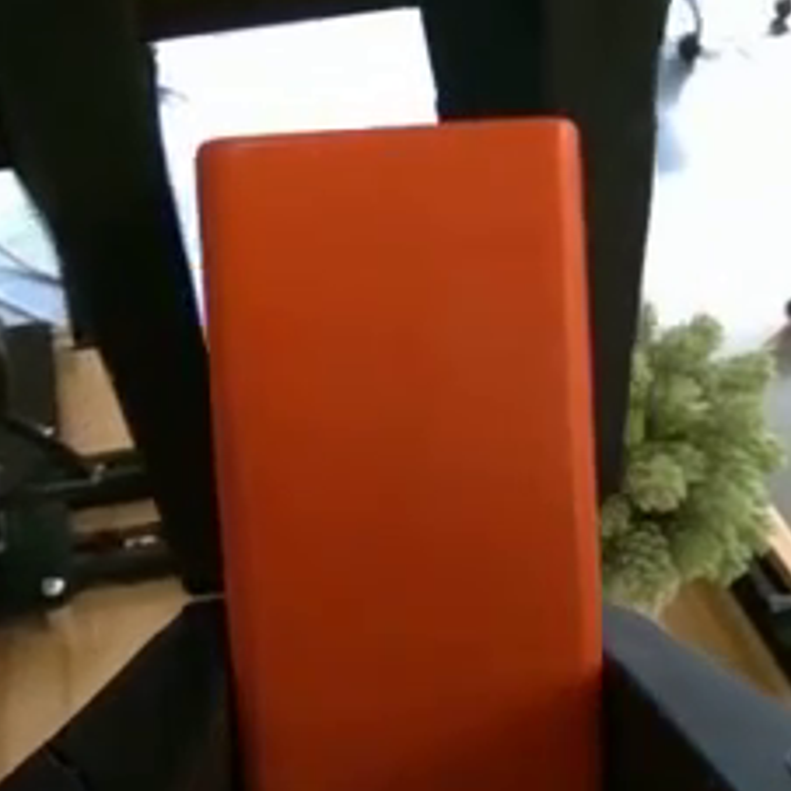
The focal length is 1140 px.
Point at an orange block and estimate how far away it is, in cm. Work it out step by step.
Position in the image: (393, 239)
Edge pixels: (224, 527), (591, 503)
Size in the image = √((591 - 224)² + (527 - 503)²) = 368 px
Physical size ≈ 2.9 cm
Distance = focal length × physical size / size in the image = 1140 × 2.9 / 368 = 9.0 cm
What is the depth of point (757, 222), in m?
2.39
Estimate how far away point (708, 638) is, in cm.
51.0
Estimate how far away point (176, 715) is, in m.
0.08
